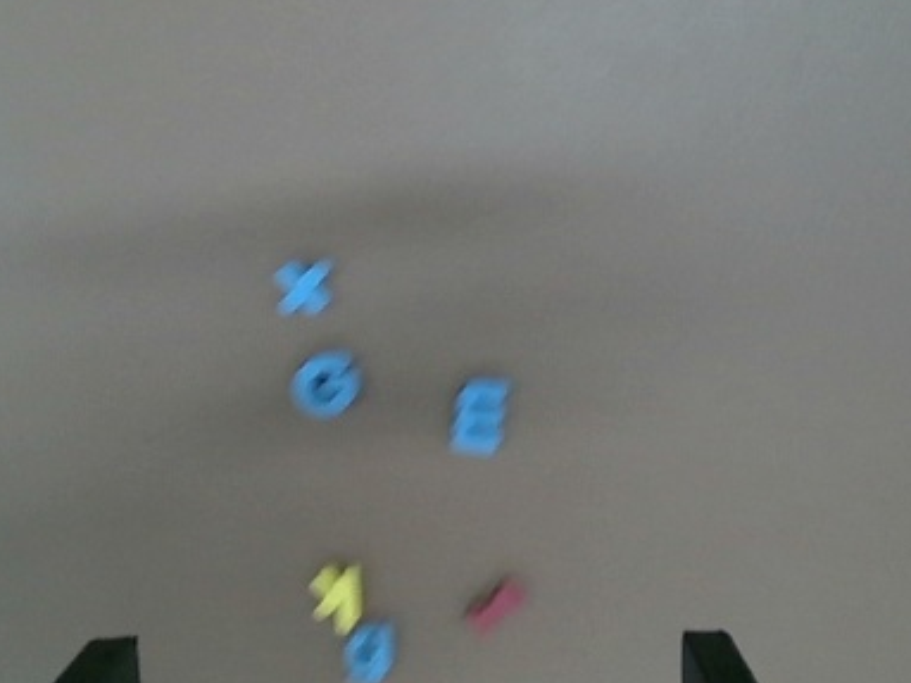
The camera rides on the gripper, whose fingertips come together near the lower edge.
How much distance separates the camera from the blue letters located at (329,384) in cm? 48.9 cm
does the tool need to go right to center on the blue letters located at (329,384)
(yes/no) no
